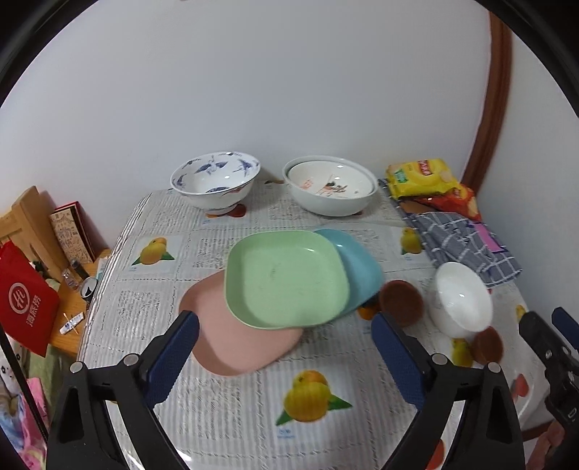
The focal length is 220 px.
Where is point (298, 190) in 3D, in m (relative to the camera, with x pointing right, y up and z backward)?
(0.021, 0.107, -0.384)

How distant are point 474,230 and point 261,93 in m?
0.561

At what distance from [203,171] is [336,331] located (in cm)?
42.3

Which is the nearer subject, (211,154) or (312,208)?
(312,208)

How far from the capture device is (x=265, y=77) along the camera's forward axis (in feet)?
1.173

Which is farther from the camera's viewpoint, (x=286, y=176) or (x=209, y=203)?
(x=286, y=176)

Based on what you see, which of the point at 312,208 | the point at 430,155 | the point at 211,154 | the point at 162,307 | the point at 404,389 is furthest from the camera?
the point at 430,155

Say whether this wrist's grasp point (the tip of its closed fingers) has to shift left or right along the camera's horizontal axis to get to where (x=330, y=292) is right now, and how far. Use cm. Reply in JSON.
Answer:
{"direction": "right", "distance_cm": 5.4}

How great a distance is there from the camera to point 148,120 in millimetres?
376

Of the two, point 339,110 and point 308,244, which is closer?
point 308,244

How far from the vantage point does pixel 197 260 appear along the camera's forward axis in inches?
13.51

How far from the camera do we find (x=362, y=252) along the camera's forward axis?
338 mm

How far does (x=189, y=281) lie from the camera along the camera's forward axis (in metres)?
0.314

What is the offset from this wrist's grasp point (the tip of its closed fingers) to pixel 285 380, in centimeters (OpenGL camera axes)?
(0.0, -11.5, -9.7)

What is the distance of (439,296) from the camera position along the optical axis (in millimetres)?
240

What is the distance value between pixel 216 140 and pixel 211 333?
1.336 feet

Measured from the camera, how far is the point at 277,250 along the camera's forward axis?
31.1 cm

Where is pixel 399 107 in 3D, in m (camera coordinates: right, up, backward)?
(0.281, 0.355, -0.414)

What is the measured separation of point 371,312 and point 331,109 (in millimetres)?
427

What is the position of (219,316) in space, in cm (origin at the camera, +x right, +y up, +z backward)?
(-8.8, -8.6, -27.9)

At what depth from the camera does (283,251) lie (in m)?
0.309

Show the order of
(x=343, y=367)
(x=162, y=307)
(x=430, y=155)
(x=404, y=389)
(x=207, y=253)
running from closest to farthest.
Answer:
(x=404, y=389) → (x=343, y=367) → (x=162, y=307) → (x=207, y=253) → (x=430, y=155)

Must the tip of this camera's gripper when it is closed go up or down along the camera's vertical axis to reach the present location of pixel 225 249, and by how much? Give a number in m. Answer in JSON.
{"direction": "up", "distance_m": 0.037}

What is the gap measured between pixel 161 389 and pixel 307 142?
525mm

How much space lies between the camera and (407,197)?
482 mm

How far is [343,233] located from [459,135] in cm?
54.5

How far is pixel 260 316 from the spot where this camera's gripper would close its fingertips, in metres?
0.129
